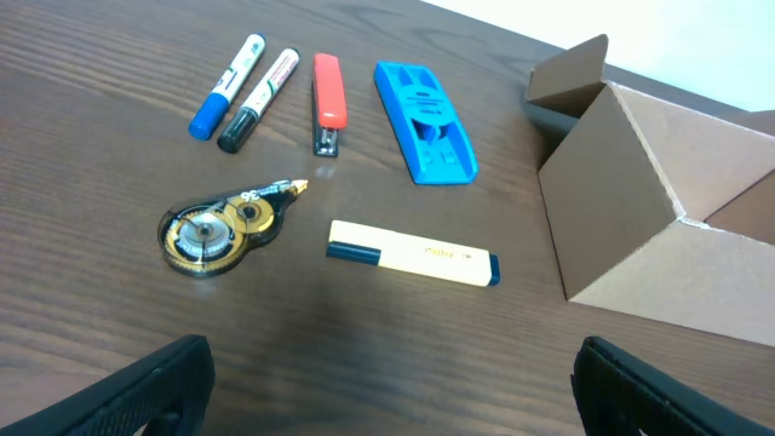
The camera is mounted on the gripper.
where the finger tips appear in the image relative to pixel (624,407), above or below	above
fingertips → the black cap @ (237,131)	23.1 cm
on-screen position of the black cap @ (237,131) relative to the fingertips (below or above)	above
